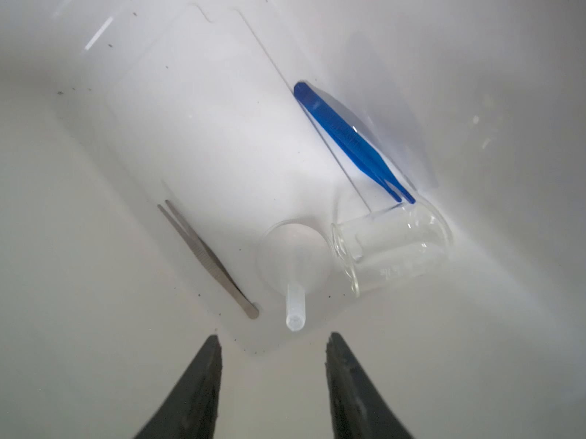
Prompt: Point (351, 20) and point (164, 254): which one is nearer to the camera?
Response: Point (351, 20).

Prompt: From the camera's point of view, which is nearer: point (78, 135) or point (181, 385)?
Response: Point (181, 385).

Prompt: Checking: how far is point (215, 401) from my camera right now, in inches?
Response: 3.4 inches.

Prompt: Give the 3D distance separating point (296, 259) and point (164, 254). (in inches)
Response: 4.5 inches.

Prompt: How far is point (296, 259) from where the picture was taken, in inches?
Response: 8.0 inches.

Prompt: please estimate depth for point (359, 348)
(in inches)
Response: 8.9 inches.

Prompt: Taking depth into account, what's the distance between point (359, 348) and point (78, 135), in inches?
Response: 11.4 inches.

